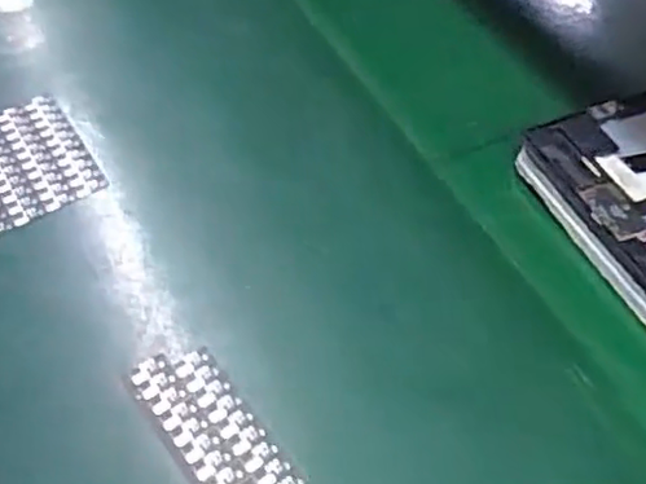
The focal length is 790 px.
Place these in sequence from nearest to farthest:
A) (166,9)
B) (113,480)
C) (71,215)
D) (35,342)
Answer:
(113,480) < (35,342) < (71,215) < (166,9)

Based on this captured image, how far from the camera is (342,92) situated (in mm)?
506

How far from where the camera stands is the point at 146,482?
0.361 meters

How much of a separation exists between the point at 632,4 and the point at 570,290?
305 millimetres

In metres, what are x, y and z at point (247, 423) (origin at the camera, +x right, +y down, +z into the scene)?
(-0.036, 0.087, 0.379)

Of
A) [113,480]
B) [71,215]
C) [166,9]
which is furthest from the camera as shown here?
[166,9]

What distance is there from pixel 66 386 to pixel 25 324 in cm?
4.4

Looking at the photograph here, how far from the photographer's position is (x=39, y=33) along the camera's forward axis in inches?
22.95

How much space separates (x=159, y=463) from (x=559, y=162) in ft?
0.896

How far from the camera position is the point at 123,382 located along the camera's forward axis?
390 mm

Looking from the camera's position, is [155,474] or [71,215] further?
[71,215]

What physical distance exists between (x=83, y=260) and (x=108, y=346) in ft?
0.185

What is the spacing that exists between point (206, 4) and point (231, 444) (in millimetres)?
358

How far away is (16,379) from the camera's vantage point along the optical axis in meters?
0.387

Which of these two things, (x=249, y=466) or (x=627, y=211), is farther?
(x=627, y=211)

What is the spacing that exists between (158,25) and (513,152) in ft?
0.931

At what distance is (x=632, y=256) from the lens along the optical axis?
1.364 ft

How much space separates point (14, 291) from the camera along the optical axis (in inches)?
16.37

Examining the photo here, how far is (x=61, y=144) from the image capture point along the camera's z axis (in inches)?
19.03

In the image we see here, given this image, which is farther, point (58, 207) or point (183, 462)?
point (58, 207)

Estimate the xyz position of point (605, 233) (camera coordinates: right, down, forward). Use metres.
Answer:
(0.149, -0.005, 0.427)

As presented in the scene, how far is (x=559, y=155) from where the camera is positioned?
0.459 meters

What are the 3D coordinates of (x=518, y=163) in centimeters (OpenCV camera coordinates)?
(11.6, -4.7, 47.6)
